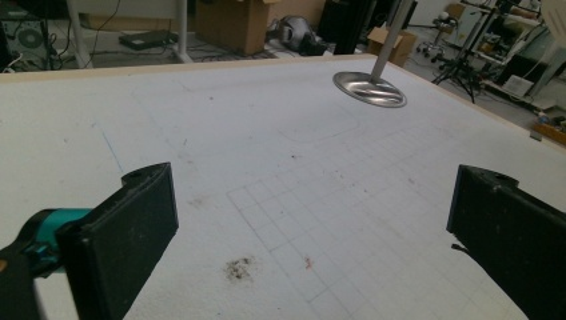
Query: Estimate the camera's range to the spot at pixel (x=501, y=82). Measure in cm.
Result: Approx. 305.6 centimetres.
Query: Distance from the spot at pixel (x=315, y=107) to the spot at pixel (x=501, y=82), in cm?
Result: Approx. 353.1 centimetres.
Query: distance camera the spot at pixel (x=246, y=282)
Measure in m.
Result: Approx. 0.208 metres.
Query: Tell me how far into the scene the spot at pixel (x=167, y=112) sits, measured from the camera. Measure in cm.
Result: Approx. 35.7 centimetres.
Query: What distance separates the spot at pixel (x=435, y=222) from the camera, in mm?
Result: Approx. 303 millimetres.
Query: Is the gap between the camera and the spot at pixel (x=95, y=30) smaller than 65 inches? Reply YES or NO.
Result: NO.
